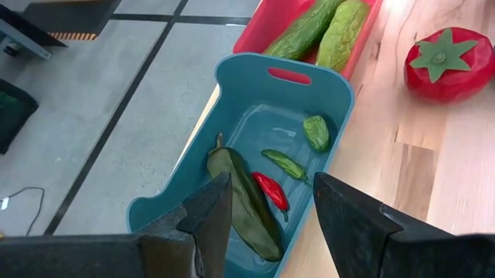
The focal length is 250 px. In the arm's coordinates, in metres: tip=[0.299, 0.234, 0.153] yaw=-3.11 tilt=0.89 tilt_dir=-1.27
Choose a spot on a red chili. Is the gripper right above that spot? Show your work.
Red chili: at (272, 188)
Going straight down, the gripper lands at: (299, 219)
Offset right in the picture ≈ -0.033 m
Offset up in the picture ≈ 0.046 m
Picture right, in the arm's axes = (cos(yaw), sin(yaw)) = (cos(-3.11), sin(-3.11)) = (-1.000, -0.032)
Picture up, in the arm's axes = (-sin(yaw), cos(yaw)) = (0.032, -1.000)
Move = offset right × picture right + offset up × picture up = -0.033 × (-1.000, -0.032) + 0.046 × (0.032, -1.000) = (0.034, -0.045) m
New position = tip + move = (0.299, 0.234) + (0.034, -0.045) = (0.333, 0.189) m
Length of the move = √(0.034² + (-0.045)²) = 0.056 m
Lined up (within 0.02 m)? 0.056 ≥ 0.02, so no
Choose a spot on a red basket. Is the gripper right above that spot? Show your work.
Red basket: at (265, 22)
Going straight down, the gripper lands at: (299, 219)
Offset right in the picture ≈ -0.020 m
Offset up in the picture ≈ 0.244 m
Picture right, in the arm's axes = (cos(yaw), sin(yaw)) = (cos(-3.11), sin(-3.11)) = (-1.000, -0.032)
Picture up, in the arm's axes = (-sin(yaw), cos(yaw)) = (0.032, -1.000)
Move = offset right × picture right + offset up × picture up = -0.020 × (-1.000, -0.032) + 0.244 × (0.032, -1.000) = (0.028, -0.243) m
New position = tip + move = (0.299, 0.234) + (0.028, -0.243) = (0.327, -0.009) m
Length of the move = √(0.028² + (-0.243)²) = 0.245 m
Lined up (within 0.02 m)? 0.245 ≥ 0.02, so no
